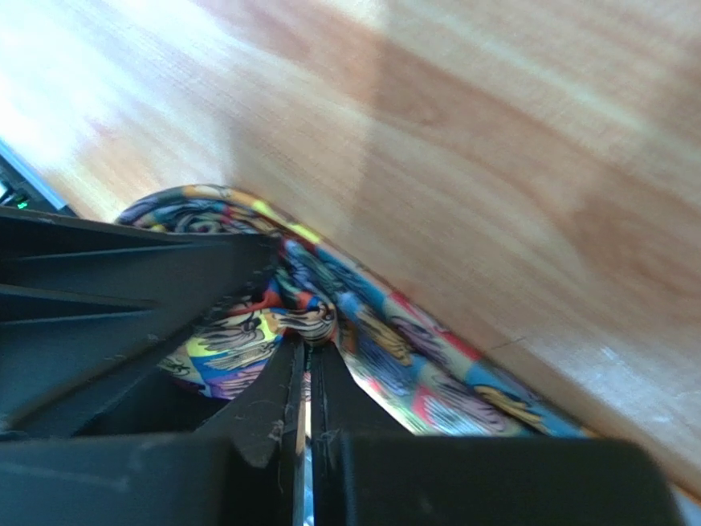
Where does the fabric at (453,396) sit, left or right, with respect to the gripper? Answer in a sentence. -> Horizontally, the fabric is offset from the gripper to the right.
